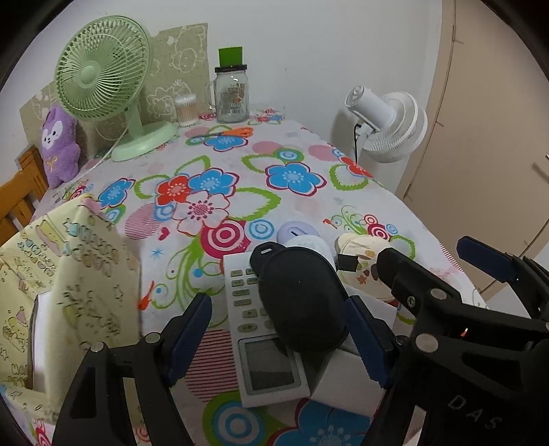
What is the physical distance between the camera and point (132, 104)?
0.970ft

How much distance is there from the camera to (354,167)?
30.8 centimetres

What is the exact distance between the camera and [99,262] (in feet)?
0.351

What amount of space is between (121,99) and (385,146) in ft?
2.279

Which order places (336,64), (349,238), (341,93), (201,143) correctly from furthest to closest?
(341,93) → (336,64) → (201,143) → (349,238)

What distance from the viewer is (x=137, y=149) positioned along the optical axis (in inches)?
13.28

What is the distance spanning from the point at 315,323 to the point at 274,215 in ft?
0.454

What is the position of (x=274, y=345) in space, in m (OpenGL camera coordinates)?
(-0.002, -0.070, -0.127)

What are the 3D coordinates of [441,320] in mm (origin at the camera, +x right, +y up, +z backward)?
(54, -27, -50)

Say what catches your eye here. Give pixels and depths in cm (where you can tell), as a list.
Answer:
- glass jar [232, 93]
- black oval case [302, 295]: 12.3 cm
- white remote control [261, 329]: 13.4 cm
- yellow patterned fabric box [51, 281]
- purple plush [58, 144]
- cotton swab tub [187, 110]: 40.2 cm

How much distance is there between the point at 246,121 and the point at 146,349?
1.601 ft

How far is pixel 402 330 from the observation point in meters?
0.148

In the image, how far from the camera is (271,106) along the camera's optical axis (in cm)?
56.4

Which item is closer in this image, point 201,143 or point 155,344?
point 155,344

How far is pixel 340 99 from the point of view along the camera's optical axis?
2.037ft

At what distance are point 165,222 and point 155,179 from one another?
0.112m

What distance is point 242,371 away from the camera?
0.379 ft

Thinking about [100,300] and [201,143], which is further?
[201,143]
